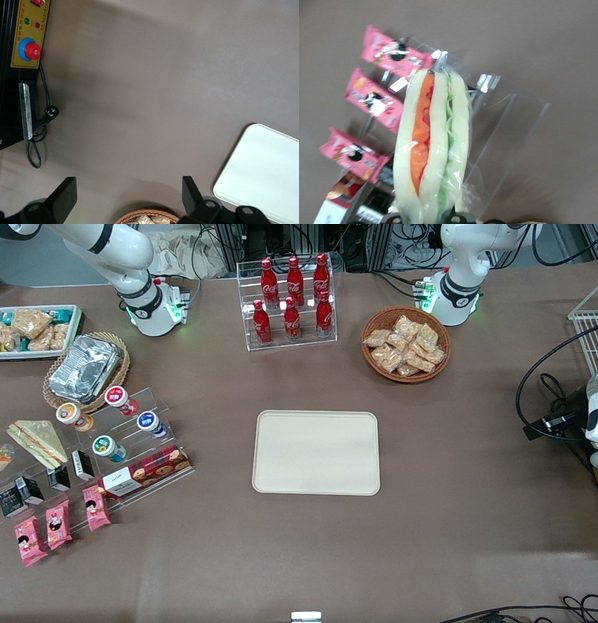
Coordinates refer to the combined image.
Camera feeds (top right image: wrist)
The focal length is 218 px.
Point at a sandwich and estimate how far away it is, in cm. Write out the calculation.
Location: (431, 154)
Edges: (394, 160), (464, 171)
Size in the image = sqrt((464 - 394)^2 + (171 - 160)^2) = 71 px
Actual size ≈ 4.4 cm
Distance = focal length * actual size / size in the image = 218 * 4.4 / 71 = 13.5 cm
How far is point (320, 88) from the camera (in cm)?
43.7
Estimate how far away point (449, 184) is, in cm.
12.9
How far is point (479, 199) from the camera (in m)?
0.467
